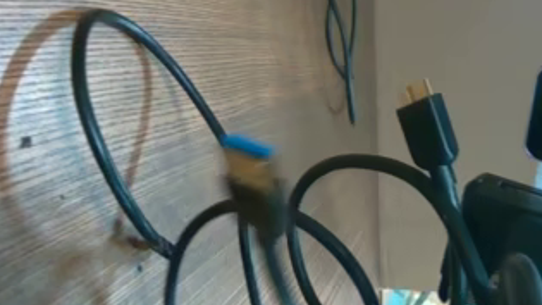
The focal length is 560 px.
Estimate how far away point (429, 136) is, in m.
0.160
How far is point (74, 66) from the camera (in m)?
0.223
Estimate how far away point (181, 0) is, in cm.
30.5
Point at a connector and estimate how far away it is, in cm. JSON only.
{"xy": [424, 112], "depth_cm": 15.7}
